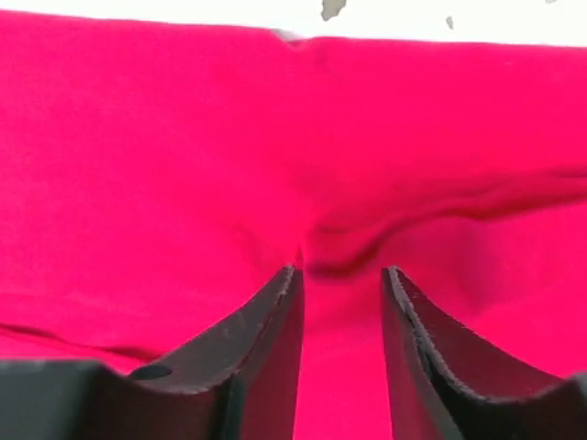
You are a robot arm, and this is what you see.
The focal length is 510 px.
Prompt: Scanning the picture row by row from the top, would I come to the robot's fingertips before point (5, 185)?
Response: no

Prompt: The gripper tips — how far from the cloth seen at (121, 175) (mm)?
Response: 99

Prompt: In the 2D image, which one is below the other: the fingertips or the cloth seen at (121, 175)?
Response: the fingertips

